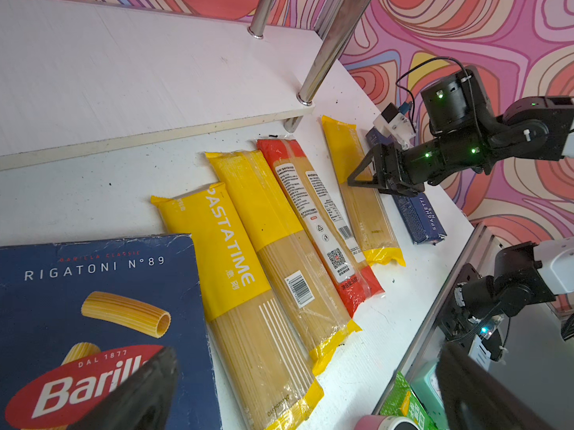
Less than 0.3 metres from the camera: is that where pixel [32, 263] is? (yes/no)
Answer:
yes
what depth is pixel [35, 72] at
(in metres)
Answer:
0.277 metres
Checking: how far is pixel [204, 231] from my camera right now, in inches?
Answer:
12.3 inches
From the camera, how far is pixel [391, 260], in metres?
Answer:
0.463 metres
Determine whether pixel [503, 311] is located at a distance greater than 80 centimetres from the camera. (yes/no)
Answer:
no
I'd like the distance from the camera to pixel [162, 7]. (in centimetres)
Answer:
54.5 centimetres
